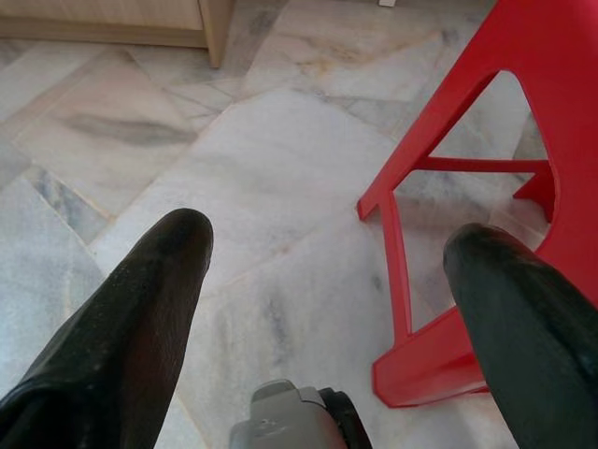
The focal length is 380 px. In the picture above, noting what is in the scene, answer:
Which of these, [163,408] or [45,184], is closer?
[163,408]

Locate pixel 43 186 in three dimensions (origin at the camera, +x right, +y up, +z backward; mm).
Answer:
(-451, 67, -648)

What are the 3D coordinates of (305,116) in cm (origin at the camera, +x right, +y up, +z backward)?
(0.5, 21.6, -75.0)

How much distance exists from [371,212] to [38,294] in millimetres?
543

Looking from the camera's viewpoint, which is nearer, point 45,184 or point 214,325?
point 214,325

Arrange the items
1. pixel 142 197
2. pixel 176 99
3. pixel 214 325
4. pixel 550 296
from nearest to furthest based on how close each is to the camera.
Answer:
pixel 550 296
pixel 214 325
pixel 142 197
pixel 176 99

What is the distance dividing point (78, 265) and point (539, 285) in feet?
2.17

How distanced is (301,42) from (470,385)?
764 millimetres

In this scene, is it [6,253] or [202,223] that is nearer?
[202,223]

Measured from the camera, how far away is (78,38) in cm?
79.3

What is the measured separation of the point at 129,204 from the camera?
0.64 meters

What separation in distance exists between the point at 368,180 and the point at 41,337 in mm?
577

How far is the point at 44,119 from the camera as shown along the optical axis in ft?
2.35

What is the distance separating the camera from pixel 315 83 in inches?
31.15

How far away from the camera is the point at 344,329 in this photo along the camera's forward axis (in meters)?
0.57

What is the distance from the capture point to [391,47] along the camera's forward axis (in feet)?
2.80

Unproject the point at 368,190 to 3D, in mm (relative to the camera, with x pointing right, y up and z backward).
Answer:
(108, 57, -616)

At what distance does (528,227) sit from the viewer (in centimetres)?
66.5

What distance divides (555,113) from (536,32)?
0.210 feet

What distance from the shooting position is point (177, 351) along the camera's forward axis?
78 mm

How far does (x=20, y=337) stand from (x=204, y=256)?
1.992ft

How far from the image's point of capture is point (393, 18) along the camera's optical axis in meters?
0.90

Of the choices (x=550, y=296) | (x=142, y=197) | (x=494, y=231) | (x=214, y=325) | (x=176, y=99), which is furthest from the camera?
(x=176, y=99)
